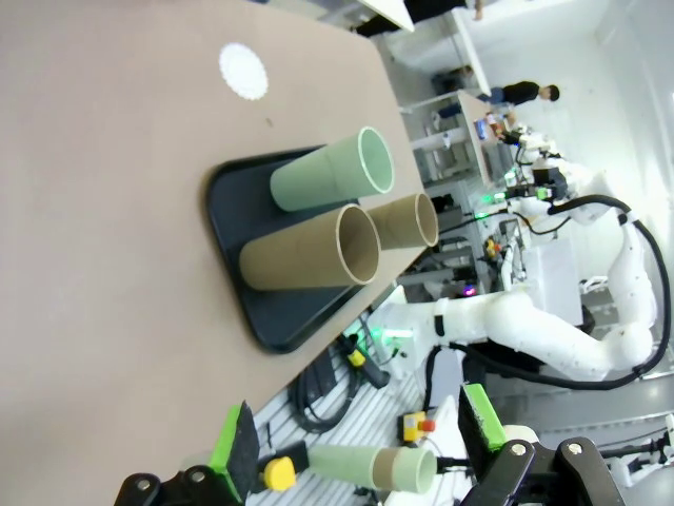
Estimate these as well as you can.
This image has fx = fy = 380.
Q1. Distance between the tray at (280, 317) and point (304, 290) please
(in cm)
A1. 6.7 centimetres

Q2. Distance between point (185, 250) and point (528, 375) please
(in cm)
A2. 76.9 centimetres

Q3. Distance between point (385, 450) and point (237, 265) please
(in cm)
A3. 42.7 centimetres

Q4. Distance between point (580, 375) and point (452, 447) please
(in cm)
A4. 59.8 centimetres

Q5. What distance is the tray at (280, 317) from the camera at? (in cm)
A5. 51.6 centimetres

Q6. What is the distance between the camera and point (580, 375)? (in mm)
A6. 742 millimetres

